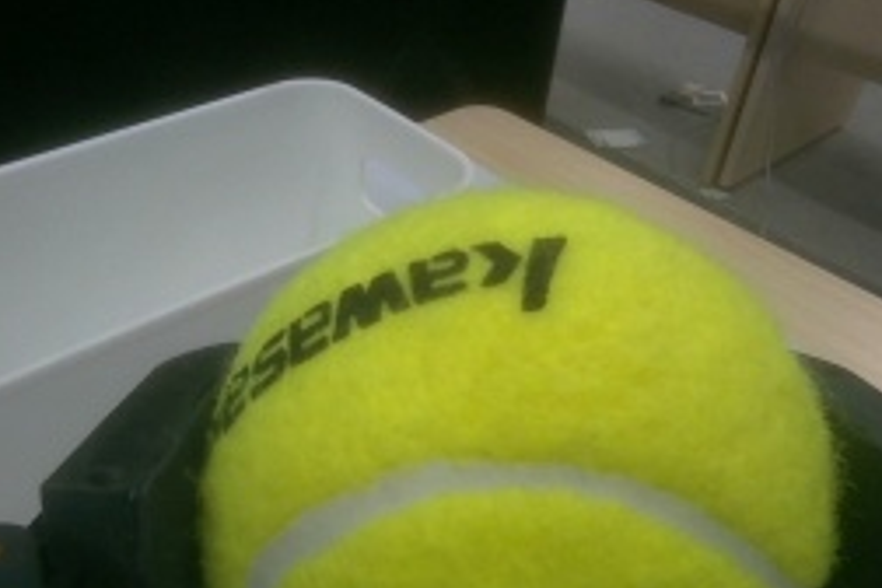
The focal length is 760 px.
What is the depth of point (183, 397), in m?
0.079
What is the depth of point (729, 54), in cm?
222.0
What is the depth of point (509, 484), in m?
0.057
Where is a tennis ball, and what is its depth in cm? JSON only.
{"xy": [516, 491], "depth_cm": 5.7}
